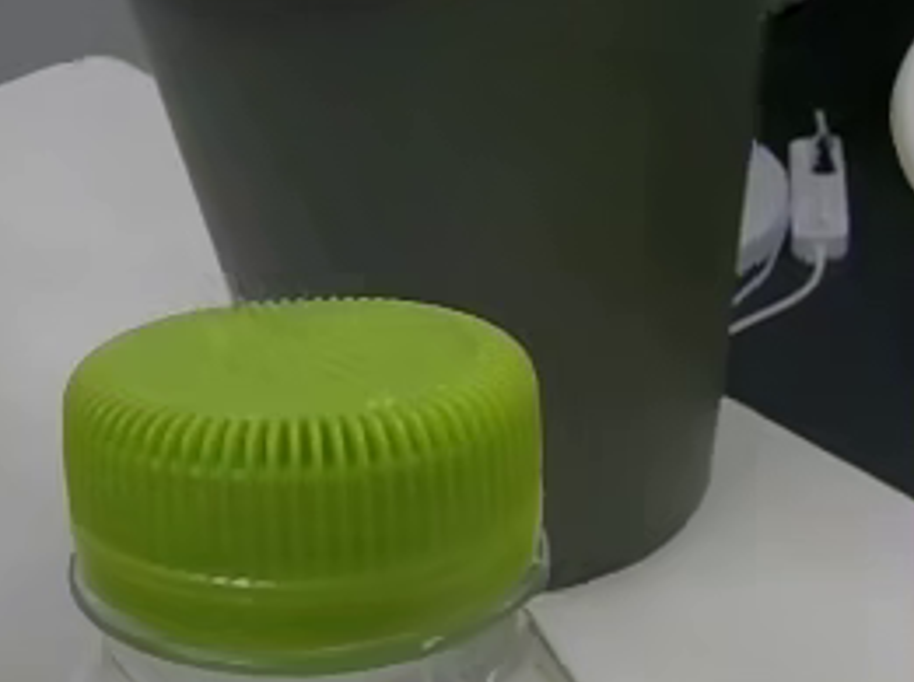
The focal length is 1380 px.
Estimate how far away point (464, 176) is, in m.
0.357
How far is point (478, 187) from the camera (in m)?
0.360
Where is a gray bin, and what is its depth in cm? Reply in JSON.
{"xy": [537, 50], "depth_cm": 33.4}
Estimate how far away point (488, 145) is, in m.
0.351
